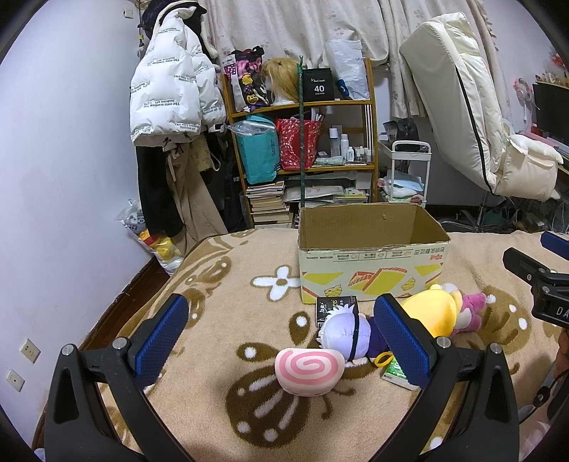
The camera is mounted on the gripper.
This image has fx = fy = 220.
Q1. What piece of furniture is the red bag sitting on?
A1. The wooden shelf

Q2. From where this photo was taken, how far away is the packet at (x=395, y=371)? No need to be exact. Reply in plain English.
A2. Roughly 198 mm from the viewpoint.

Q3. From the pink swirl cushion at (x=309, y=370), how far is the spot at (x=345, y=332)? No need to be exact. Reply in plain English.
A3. Around 68 mm.

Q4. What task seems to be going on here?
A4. Putting soft toys into a box

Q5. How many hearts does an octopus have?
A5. An octopus has three hearts.

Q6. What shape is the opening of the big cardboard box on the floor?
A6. The opening of the box is roughly rectangular.

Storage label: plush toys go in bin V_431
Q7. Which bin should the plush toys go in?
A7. Bin V_431

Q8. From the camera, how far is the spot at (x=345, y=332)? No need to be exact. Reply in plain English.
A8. It's roughly 245 mm from the lens.

